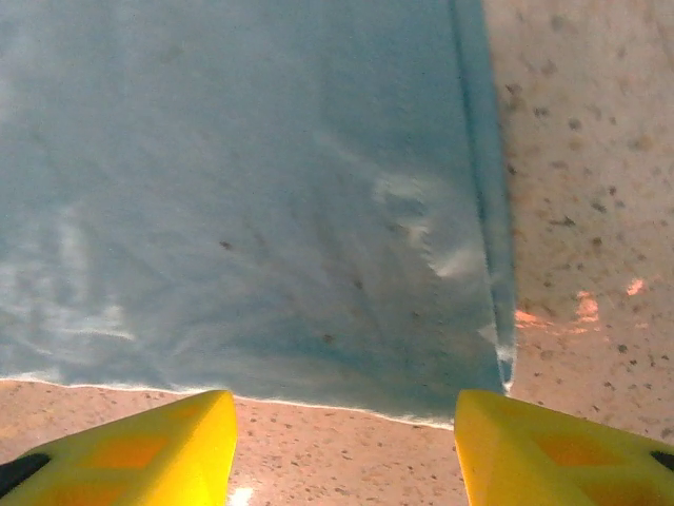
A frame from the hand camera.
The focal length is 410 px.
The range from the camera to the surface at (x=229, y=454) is 8.9 cm.
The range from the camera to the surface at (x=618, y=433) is 6.8 cm.
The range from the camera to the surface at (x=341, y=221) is 11.8 cm.
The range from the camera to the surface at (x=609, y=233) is 9.5 cm.
